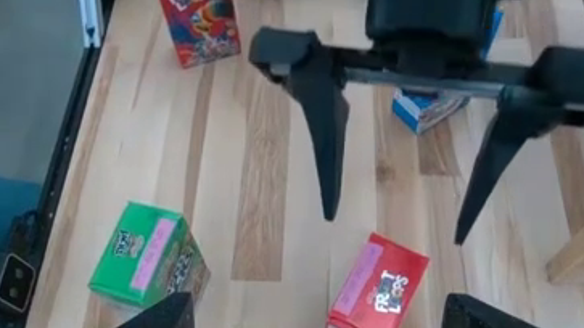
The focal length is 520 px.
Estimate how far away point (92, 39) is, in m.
0.632
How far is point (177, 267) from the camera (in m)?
0.399
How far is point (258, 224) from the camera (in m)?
0.507
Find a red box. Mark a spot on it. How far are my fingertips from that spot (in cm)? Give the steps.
Where the fingertips would meet: at (322, 317), depth ≈ 10.9 cm
Red box: at (369, 311), depth ≈ 33.4 cm
Forward = object depth - fingertip depth = 33.4 - 10.9 = 22.5 cm
Right of the fingertips ≈ 5.2 cm
Down from the fingertips ≈ 3.4 cm
Total distance = sqrt(forward^2 + right^2 + down^2) = sqrt(22.5^2 + 5.2^2 + 3.4^2) = 23.3 cm
